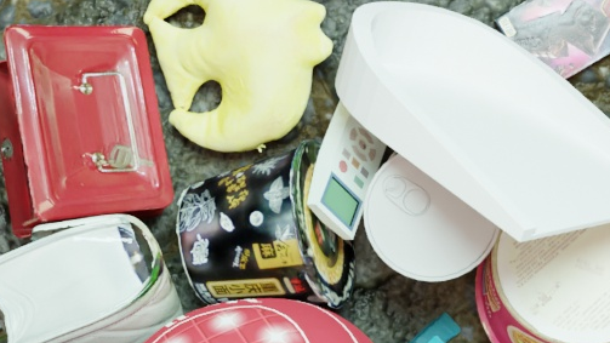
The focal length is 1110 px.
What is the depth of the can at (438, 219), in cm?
87.4
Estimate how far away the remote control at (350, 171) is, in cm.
89.4
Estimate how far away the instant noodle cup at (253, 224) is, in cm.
90.5
